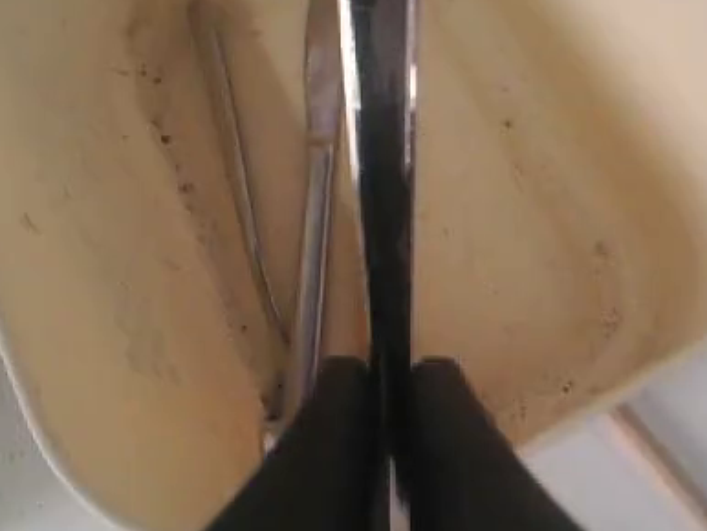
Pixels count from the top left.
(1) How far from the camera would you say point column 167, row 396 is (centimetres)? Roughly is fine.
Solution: 26 cm.
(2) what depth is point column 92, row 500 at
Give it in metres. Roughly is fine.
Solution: 0.19 m.
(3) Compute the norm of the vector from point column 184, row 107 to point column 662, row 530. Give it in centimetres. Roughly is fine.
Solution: 23 cm.
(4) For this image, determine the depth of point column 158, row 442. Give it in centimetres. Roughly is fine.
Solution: 24 cm.
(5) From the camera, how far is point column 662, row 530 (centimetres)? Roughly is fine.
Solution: 30 cm.
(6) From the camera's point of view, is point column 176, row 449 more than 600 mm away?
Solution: Nope.
